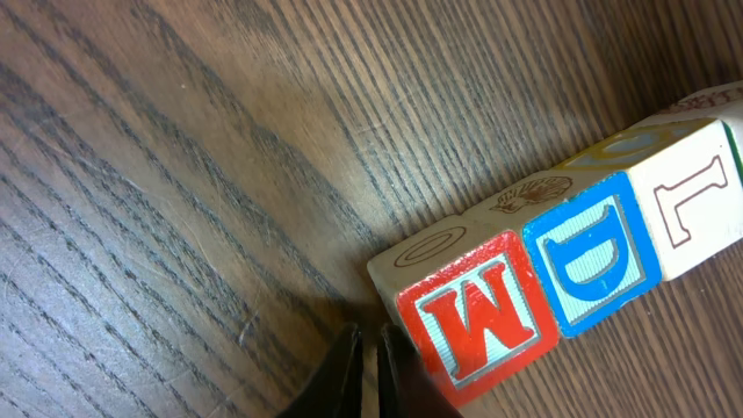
the cream-faced block @ (675, 157) up/down offset (gripper frame): up: 0.05 m
Vertical fingertip aim correction toward the blue-faced block @ (586, 238) (wrist cam): up
the cream-faced block @ (675, 157) L/R of the fingertips: right
